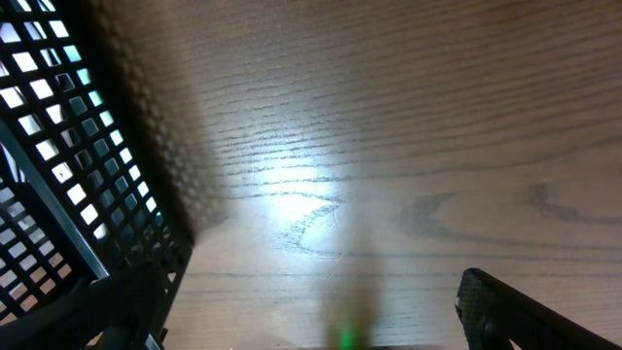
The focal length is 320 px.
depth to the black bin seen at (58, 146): 15 cm
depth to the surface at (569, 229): 22 cm
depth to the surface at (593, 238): 22 cm
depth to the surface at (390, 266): 25 cm
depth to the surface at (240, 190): 23 cm
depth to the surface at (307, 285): 27 cm
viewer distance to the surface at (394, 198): 22 cm
